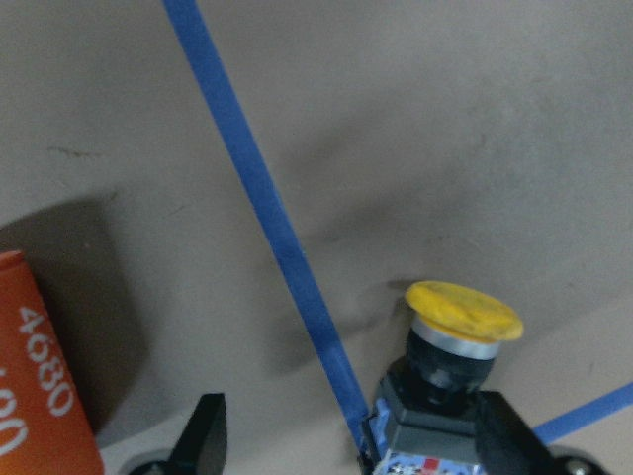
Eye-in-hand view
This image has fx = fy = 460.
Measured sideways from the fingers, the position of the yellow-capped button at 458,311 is 3.0 centimeters right.
